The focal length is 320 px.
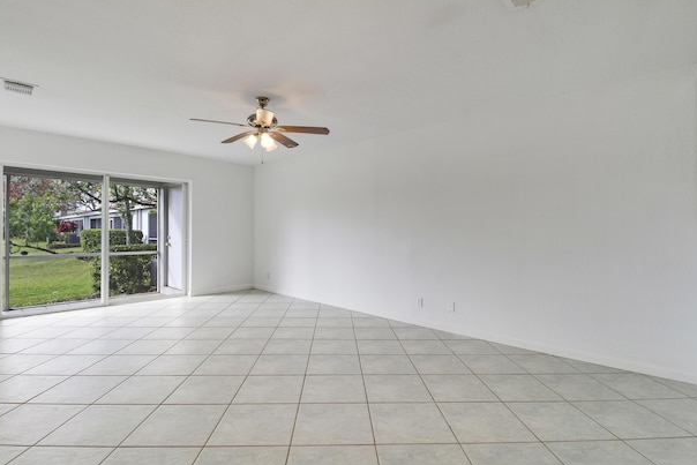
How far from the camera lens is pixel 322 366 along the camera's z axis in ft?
9.75

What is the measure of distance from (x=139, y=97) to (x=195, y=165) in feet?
8.98

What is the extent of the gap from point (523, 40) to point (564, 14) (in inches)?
12.0

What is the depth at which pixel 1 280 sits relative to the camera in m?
4.27

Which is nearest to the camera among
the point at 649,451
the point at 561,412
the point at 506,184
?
the point at 649,451

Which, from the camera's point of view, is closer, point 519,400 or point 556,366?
point 519,400

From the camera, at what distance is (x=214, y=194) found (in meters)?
6.17

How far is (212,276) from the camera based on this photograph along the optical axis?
243 inches

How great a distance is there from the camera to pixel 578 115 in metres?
3.18

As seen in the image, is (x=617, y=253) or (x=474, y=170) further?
(x=474, y=170)

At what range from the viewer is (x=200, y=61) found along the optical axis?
2.59 meters

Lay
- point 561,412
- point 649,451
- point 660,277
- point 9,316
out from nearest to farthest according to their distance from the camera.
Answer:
point 649,451 < point 561,412 < point 660,277 < point 9,316

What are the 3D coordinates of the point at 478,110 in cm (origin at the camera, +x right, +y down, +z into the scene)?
(148, -139, 369)

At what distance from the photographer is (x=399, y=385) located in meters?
2.63

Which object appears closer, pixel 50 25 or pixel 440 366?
pixel 50 25

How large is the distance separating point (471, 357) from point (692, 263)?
1.97 meters

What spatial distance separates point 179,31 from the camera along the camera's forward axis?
7.21 feet

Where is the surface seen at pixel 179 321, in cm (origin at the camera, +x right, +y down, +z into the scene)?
(-234, 123, 436)

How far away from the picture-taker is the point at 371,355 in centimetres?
326

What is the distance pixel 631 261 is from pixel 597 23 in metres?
2.03

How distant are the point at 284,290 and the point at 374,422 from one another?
4253 millimetres

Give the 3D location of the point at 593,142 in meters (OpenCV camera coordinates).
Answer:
(2.33, -0.85, 3.10)

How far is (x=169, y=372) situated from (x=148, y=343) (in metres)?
0.94
